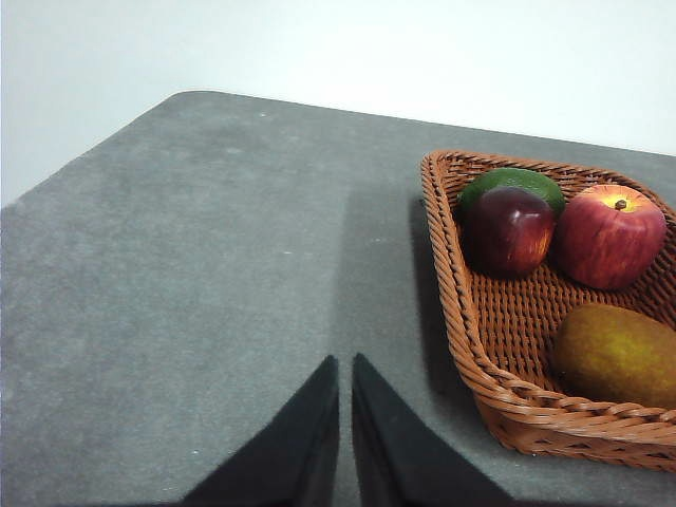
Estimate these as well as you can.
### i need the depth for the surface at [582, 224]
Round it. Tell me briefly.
The depth of the surface at [582, 224] is 0.34 m.

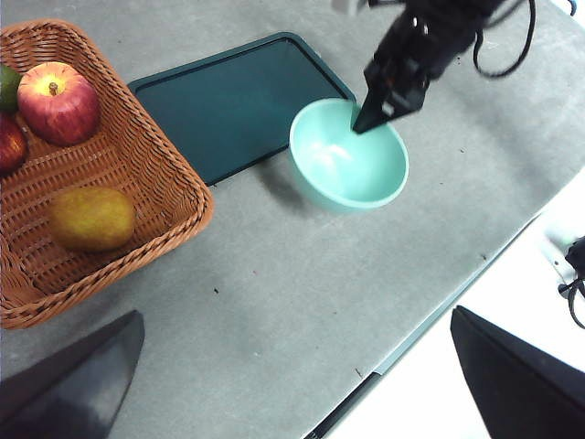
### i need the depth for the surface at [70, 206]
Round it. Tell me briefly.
The depth of the surface at [70, 206] is 0.36 m.

